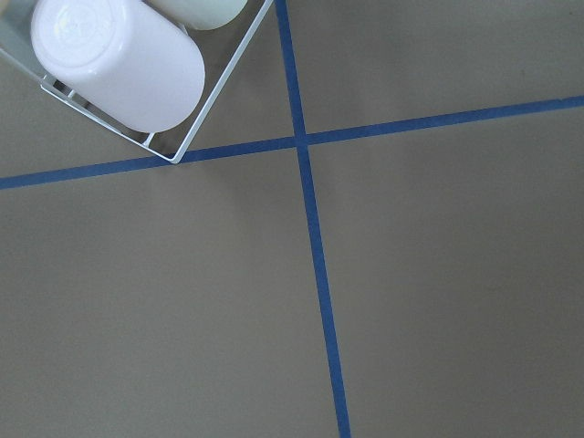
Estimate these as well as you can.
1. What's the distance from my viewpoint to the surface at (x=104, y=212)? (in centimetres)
37.0cm
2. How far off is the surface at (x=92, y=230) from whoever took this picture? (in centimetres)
36.9cm
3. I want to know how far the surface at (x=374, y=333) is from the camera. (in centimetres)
36.7cm
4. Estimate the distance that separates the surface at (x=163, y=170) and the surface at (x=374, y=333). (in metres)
0.232m
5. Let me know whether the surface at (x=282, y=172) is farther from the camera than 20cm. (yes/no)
yes
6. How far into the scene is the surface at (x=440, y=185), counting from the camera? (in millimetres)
373mm
